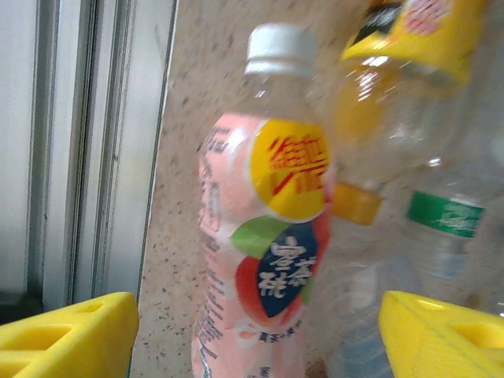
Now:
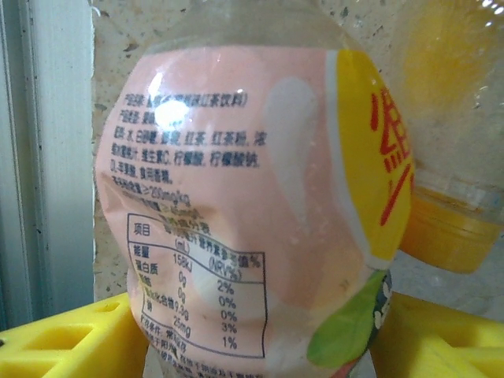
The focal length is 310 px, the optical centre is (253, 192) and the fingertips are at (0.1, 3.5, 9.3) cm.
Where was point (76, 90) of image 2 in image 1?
[150, 121]
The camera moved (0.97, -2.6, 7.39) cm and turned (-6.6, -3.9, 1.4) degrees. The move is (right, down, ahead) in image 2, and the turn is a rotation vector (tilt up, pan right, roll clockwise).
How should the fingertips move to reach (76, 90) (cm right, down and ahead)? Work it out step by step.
In image 1: (150, 121)
Lens distortion: small
Corrected for the turn = (150, 121) rotated by (6.6, 3.9, -1.4) degrees = (168, 86)
Shift in x = 168 - 76 = 92 px
Pixels from centre = 168 - 253 = -85 px
Depth = (focal length × move right - pixels from centre × move ahead) / shift = (310 × 0.97 - (-85) × 7.39) / 92 = (300.7 - (-628.15)) / 92 = 928.85 / 92 = 10.1 cm
Right of the camera = (x - centre x) × depth / focal length = (76 - 253) × 10.1 / 310 = -5.8 cm
Down from the camera = (y - centre y) × depth / focal length = (90 - 192) × 10.1 / 310 = -3.3 cm
From the fingertips = (right, down, depth) - fingertips = (-5.8, -3.3, 10.1) - (0.1, 3.5, 9.3) = (-5.9, -6.8, 0.8) cm
Between the fingers? no
